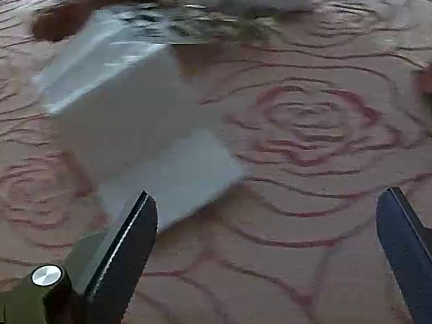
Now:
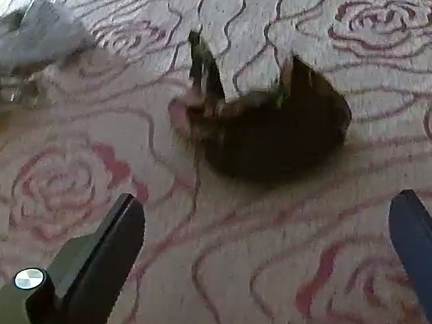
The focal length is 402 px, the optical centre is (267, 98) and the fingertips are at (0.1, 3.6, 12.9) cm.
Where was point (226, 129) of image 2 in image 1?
out of view
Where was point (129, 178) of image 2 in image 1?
[381, 123]
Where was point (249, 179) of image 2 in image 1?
out of view
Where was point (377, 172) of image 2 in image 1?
out of view
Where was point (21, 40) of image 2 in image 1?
out of view
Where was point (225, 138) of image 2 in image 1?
out of view
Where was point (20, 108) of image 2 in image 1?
[239, 45]
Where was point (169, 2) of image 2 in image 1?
out of view
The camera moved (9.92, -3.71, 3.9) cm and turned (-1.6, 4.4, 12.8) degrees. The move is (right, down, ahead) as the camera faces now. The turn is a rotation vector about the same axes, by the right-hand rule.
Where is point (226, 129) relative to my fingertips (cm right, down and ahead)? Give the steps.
Same point in image 1: out of view, so can't triangulate
Estimated depth ≈ 13.6 cm
Right of the camera = (x - centre x) × depth / focal length = (226 - 267) × 13.6 / 402 = -1.4 cm
Down from the camera = (y - centre y) × depth / focal length = (129 - 98) × 13.6 / 402 = 1.0 cm
From the fingertips = (right, down, depth) - fingertips = (-1.4, 1.0, 13.6) - (0.1, 3.6, 12.9) = (-1.5, -2.6, 0.7) cm
If I closed now, would that point be between the fingertips? no
